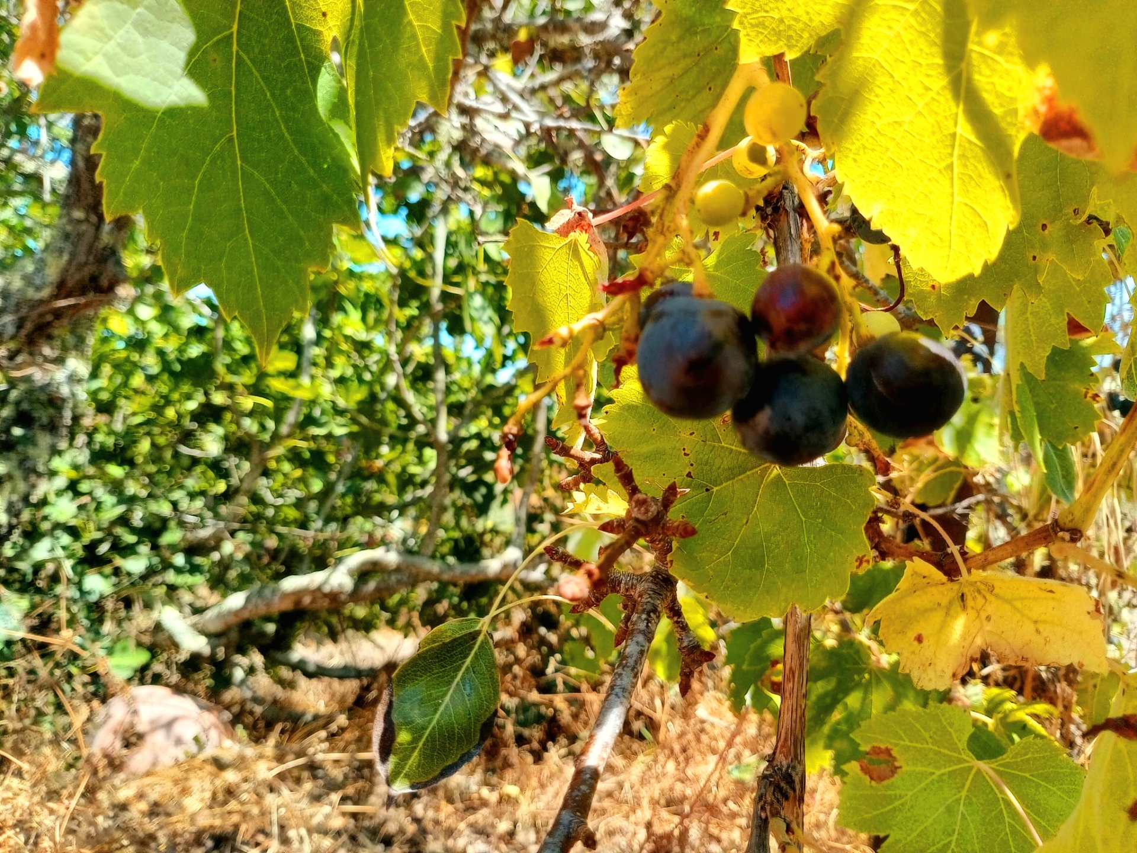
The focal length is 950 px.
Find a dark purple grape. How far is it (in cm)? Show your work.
Pixel: (695, 355)
Edges: (670, 295), (720, 414)
Span in the image = √((720 - 670)² + (414 - 295)²) = 129 px
Actual span ≈ 1.7 cm
Depth = focal length · actual span / span in the image = 950 · 1.7 / 129 = 12.5 cm
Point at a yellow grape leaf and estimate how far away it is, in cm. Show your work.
Pixel: (986, 624)
Edges: (867, 621), (1099, 625)
Span in the image = √((1099 - 867)² + (625 - 621)²) = 232 px
Actual span ≈ 4.5 cm
Depth = focal length · actual span / span in the image = 950 · 4.5 / 232 = 18.4 cm
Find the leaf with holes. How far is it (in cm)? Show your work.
Pixel: (746, 511)
Edges: (605, 411), (846, 581)
Span in the image = √((846 - 605)² + (581 - 411)²) = 295 px
Actual span ≈ 4.9 cm
Depth = focal length · actual span / span in the image = 950 · 4.9 / 295 = 15.8 cm
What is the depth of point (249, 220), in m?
0.169
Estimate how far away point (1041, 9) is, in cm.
11.2
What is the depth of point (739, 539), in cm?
15.7
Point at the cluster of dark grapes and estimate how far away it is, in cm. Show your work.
Pixel: (789, 369)
Edges: (639, 343), (962, 398)
Span in the image = √((962 - 639)² + (398 - 343)²) = 328 px
Actual span ≈ 4.3 cm
Depth = focal length · actual span / span in the image = 950 · 4.3 / 328 = 12.5 cm
